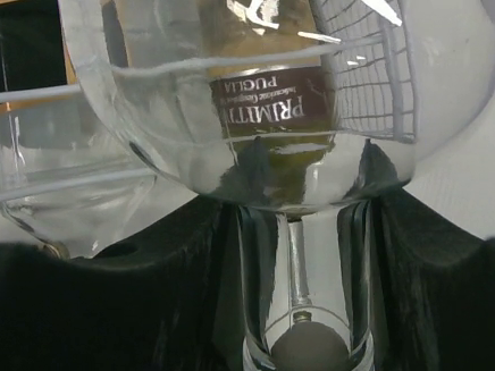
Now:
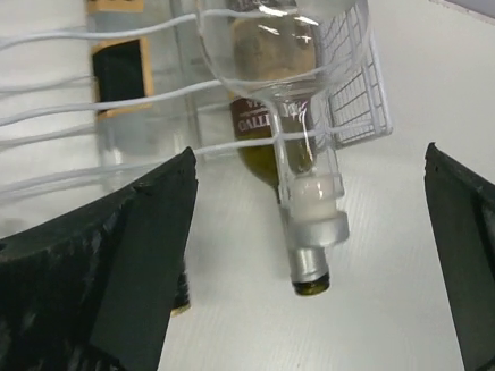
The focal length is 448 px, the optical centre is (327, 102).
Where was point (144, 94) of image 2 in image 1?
[64, 77]
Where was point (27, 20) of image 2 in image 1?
out of view
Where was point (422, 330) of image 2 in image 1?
hidden
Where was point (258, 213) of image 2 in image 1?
hidden
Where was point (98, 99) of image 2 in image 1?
out of view
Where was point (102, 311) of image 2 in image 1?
on the gripper
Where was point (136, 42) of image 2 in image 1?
out of view
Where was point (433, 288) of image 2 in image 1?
hidden
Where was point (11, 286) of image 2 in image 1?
on the gripper
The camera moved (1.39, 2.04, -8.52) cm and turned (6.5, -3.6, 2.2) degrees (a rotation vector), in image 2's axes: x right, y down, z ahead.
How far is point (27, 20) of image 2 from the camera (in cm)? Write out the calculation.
Match in image 1: out of view, so can't triangulate
Estimated depth ≈ 34.8 cm
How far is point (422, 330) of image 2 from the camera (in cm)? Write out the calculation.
Match in image 1: hidden, so can't triangulate
Estimated depth ≈ 38.4 cm
